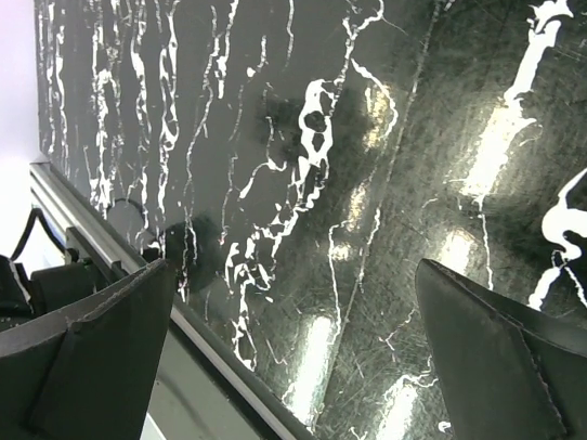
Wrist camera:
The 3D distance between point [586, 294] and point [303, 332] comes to 15.1 centimetres.
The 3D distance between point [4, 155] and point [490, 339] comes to 74.8 centimetres.
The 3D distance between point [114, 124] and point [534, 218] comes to 38.4 centimetres.
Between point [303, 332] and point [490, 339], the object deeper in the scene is point [303, 332].
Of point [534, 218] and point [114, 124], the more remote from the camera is point [114, 124].
